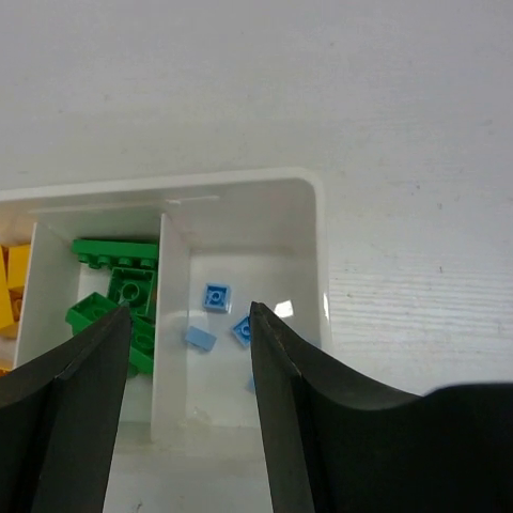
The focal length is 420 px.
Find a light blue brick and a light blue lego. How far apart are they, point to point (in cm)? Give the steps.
Light blue brick: pixel (241, 330), depth ~ 27.9 cm
Light blue lego: pixel (198, 337), depth ~ 27.1 cm
Gap across the image ~ 2.8 cm
Depth gap = 27.9 - 27.1 = 0.8 cm
Straight-line distance = sqrt(gap across the image**2 + depth gap**2) = sqrt(2.8**2 + 0.8**2) = 2.9 cm
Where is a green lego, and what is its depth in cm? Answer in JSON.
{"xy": [98, 253], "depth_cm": 28.6}
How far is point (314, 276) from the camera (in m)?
0.20
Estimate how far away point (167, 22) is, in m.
0.38
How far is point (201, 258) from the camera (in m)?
0.30
